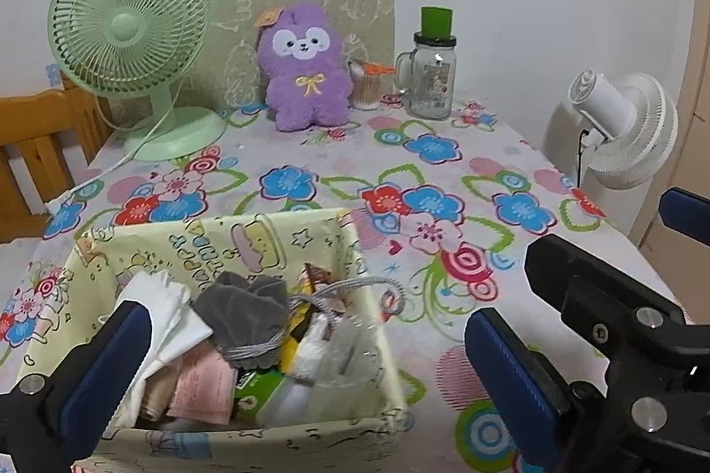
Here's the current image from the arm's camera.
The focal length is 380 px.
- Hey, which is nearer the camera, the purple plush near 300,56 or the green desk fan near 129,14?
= green desk fan
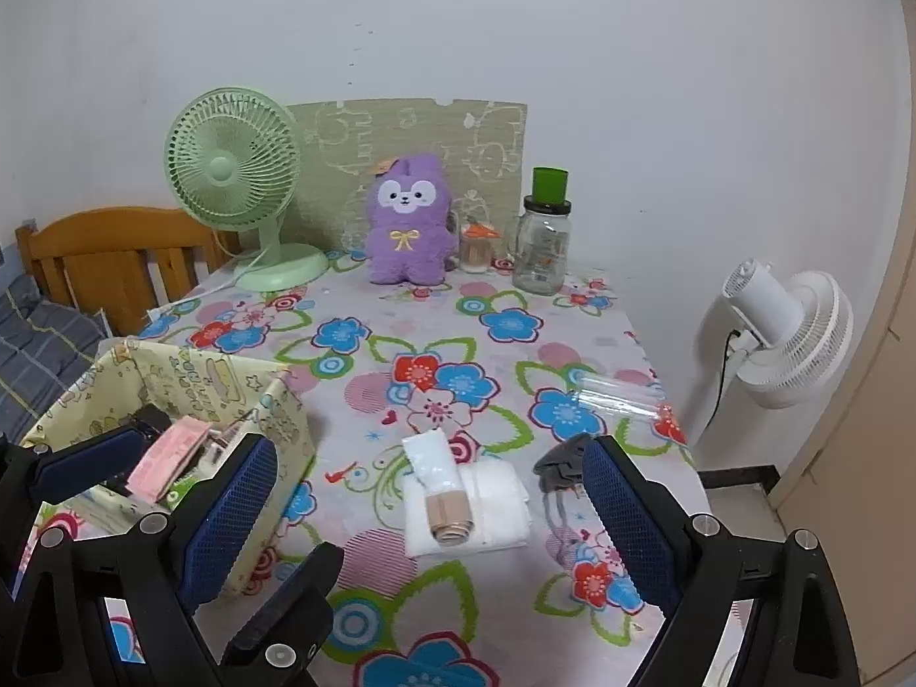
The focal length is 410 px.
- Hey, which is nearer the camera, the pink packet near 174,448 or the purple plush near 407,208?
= pink packet
